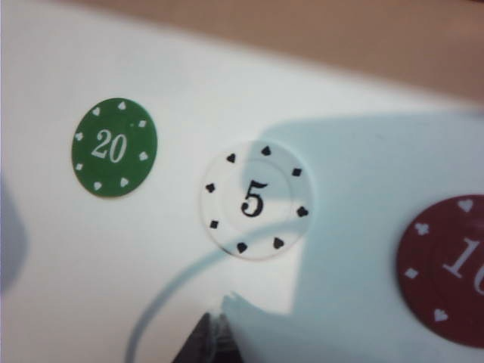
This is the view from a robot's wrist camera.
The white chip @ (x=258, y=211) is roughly 3.8 cm across.
